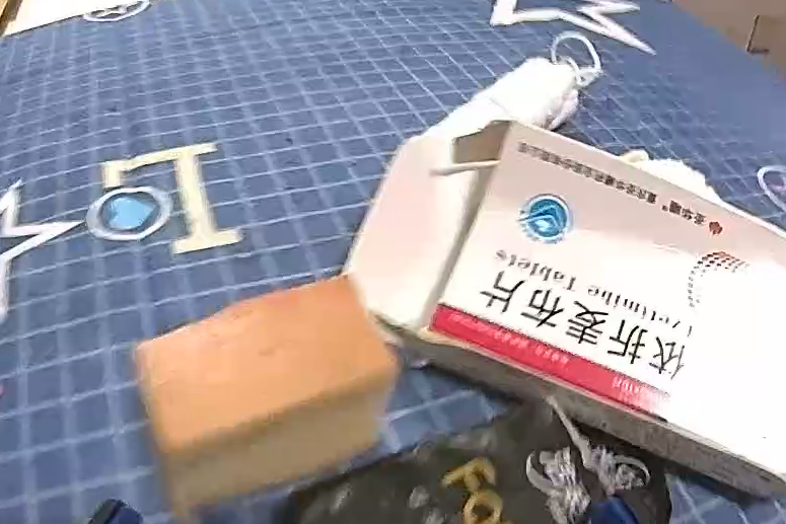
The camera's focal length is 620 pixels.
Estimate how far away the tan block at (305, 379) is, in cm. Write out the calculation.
True span ≈ 5.0 cm
Endpoints: (150, 427), (393, 352)
Apparent span = sqrt((393 - 150)^2 + (427 - 352)^2) = 254 px
Distance from the camera = focal length * true span / apparent span = 620 * 5.0 / 254 = 12.2 cm
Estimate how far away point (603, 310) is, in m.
0.143
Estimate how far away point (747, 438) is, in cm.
12.9
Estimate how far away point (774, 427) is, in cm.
13.0
